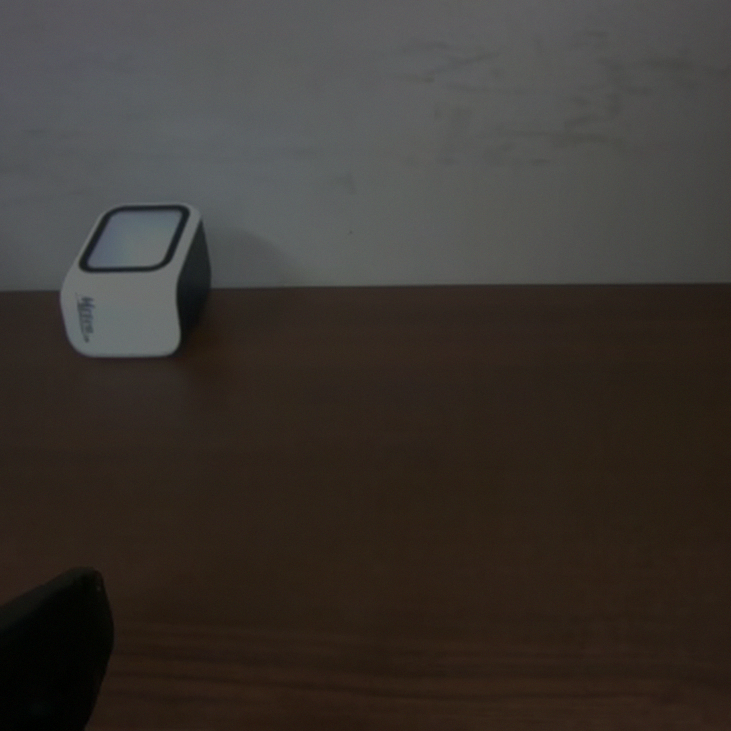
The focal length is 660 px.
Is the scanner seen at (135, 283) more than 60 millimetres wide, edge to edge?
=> Yep.
